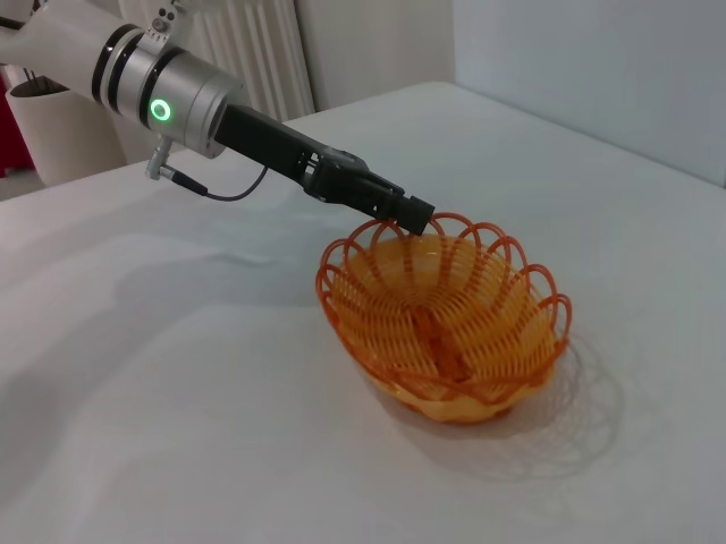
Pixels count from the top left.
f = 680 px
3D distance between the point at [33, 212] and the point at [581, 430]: 57 cm
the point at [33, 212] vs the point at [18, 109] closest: the point at [33, 212]
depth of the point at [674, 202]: 52 cm
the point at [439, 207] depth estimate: 57 cm
